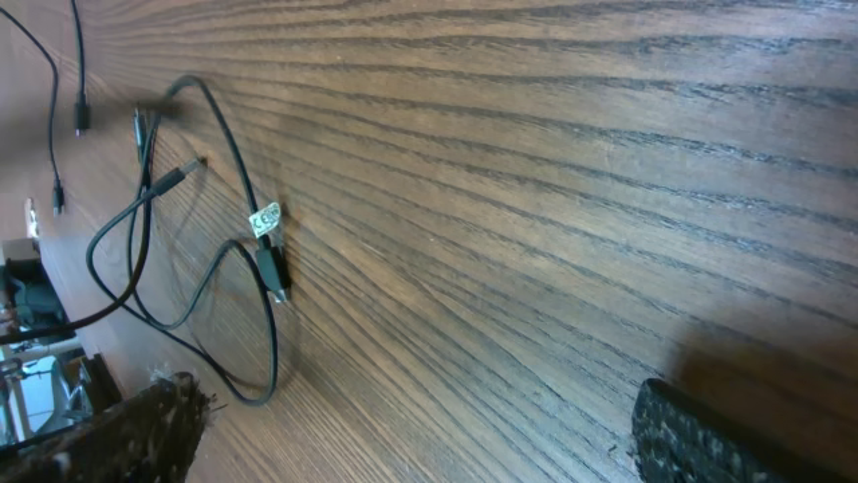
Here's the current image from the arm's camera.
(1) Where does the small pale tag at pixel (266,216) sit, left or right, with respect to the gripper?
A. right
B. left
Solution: B. left
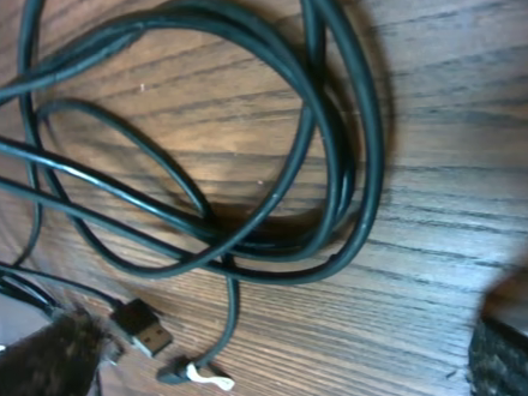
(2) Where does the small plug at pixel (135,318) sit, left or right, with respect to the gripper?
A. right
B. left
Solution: B. left
